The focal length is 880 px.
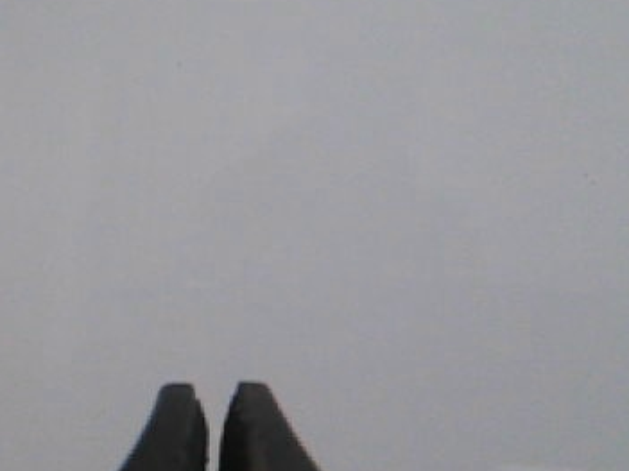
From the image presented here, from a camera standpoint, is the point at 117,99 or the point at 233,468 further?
the point at 117,99

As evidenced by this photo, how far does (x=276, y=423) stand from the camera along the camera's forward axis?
99 mm

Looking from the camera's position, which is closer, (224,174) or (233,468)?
(233,468)

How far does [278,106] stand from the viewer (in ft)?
1.042

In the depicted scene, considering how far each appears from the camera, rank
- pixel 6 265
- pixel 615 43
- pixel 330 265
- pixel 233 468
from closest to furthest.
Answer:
1. pixel 233 468
2. pixel 6 265
3. pixel 330 265
4. pixel 615 43

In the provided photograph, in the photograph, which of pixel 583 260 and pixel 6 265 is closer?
pixel 6 265

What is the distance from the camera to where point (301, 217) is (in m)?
0.315

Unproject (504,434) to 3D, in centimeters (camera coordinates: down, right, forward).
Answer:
(6.9, 6.5, 32.2)

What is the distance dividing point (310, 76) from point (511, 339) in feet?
0.387

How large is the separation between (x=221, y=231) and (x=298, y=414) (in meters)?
0.069

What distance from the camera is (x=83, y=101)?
304mm

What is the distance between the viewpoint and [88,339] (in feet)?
0.976

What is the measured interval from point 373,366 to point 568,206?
3.65 inches

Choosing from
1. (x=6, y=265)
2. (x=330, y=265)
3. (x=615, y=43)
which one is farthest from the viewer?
(x=615, y=43)

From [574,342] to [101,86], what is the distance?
0.628 ft

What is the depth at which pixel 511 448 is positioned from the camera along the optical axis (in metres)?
0.322

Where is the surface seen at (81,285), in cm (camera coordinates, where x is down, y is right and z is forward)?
(1.7, -8.0, 29.9)

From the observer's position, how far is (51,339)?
0.968ft

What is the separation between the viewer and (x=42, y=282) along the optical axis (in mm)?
296

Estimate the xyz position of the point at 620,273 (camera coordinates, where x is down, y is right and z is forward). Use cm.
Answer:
(1.3, 10.9, 33.6)

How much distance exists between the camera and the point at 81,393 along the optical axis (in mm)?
295

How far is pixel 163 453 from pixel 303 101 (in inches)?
9.42
